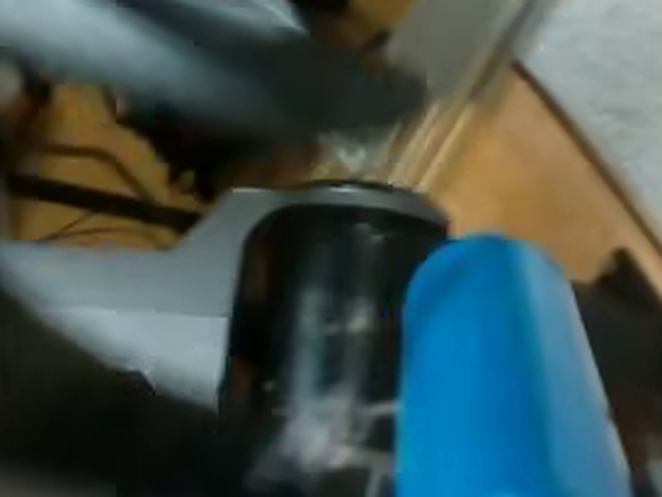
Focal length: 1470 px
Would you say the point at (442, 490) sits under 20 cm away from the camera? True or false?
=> true
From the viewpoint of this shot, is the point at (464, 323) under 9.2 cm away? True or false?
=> false
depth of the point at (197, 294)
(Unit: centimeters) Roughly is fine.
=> 49 cm
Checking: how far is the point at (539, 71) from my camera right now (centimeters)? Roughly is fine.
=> 64 cm
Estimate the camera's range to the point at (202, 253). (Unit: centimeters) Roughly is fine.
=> 50 cm
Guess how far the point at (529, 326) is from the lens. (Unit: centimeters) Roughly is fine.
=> 12 cm
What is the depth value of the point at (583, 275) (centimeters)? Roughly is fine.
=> 59 cm
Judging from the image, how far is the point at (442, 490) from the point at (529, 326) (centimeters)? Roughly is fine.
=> 3 cm
